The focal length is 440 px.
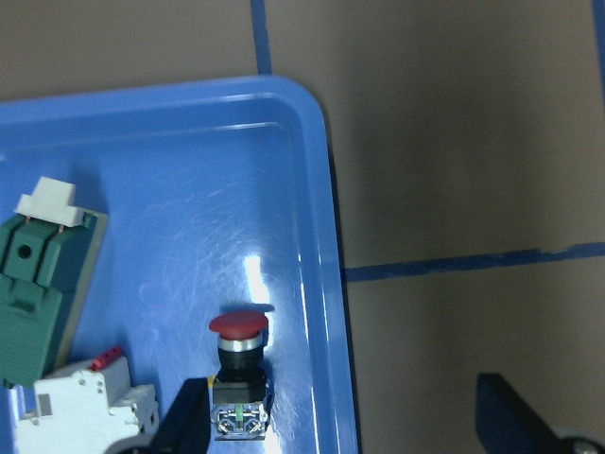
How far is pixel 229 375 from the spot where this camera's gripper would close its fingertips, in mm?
144

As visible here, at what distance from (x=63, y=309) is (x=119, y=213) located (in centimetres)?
7.3

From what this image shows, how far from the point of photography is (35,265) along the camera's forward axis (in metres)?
0.263

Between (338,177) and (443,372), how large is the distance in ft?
0.512

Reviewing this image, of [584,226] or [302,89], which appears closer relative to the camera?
[302,89]

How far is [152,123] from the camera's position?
0.297m

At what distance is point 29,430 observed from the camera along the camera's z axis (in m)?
0.277

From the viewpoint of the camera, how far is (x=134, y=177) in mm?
309

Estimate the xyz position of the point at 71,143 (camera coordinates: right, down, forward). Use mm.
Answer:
(-166, -61, 310)

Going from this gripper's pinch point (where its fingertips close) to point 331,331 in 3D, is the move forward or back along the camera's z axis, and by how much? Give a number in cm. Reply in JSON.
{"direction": "forward", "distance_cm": 12.0}

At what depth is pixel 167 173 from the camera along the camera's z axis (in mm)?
309

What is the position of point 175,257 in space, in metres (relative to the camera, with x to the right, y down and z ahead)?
(-0.091, 0.020, 0.309)

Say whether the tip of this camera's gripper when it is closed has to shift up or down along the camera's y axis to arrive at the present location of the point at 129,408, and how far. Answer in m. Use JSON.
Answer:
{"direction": "down", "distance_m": 0.056}

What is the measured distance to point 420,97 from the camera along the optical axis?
0.307m

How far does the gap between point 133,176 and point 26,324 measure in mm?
117

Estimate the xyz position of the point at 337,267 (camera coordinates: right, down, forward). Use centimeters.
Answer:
(2.0, 2.5, 28.0)

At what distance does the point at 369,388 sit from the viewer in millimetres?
309

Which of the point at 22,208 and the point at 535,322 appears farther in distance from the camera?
the point at 535,322

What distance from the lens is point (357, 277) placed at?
0.308 metres

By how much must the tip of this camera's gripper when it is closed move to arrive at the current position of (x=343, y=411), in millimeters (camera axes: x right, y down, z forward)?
(12, 60, 120)

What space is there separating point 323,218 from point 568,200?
0.175m

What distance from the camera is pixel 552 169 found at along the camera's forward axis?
306 millimetres

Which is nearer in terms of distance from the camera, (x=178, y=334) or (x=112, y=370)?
(x=112, y=370)

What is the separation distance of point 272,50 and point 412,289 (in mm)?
195
